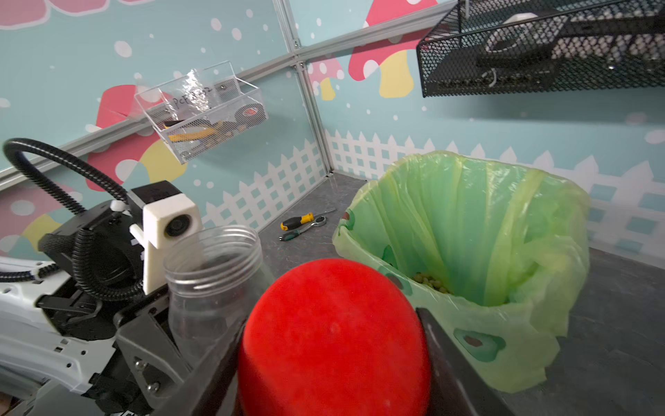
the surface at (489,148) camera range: 0.54 m
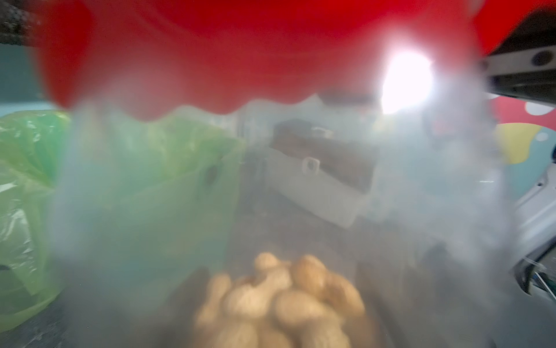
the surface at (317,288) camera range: 0.08 m
